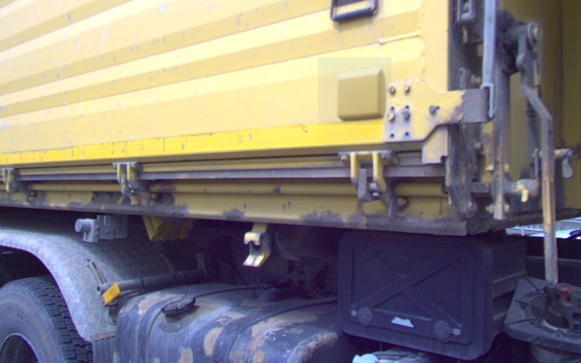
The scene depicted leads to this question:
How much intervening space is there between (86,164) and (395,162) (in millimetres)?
1553

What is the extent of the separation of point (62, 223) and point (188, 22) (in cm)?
155

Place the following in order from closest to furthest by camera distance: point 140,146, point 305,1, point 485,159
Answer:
point 485,159 < point 305,1 < point 140,146

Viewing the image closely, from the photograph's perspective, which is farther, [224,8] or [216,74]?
[216,74]

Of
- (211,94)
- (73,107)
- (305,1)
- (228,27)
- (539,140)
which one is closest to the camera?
(539,140)

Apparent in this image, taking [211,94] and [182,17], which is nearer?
[182,17]

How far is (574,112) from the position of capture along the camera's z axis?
1.19 metres

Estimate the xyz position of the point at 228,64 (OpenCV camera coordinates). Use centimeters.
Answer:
(-21, -39, 183)

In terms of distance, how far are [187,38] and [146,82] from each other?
22cm

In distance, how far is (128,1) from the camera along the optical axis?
5.00 ft

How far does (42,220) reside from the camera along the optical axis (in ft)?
9.86

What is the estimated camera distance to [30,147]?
90.0 inches

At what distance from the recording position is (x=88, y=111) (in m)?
1.67

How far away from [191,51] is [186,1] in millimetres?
395

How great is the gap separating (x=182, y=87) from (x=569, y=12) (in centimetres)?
119

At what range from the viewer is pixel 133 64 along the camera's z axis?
1610 mm

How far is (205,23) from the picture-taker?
1.78m

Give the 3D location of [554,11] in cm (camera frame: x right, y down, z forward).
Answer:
(60, -38, 124)

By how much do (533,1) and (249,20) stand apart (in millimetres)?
860

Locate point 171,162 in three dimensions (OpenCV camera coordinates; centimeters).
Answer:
(-35, -5, 158)

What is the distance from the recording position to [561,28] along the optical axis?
122cm

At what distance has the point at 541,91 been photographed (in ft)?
4.13

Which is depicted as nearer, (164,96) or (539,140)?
(539,140)
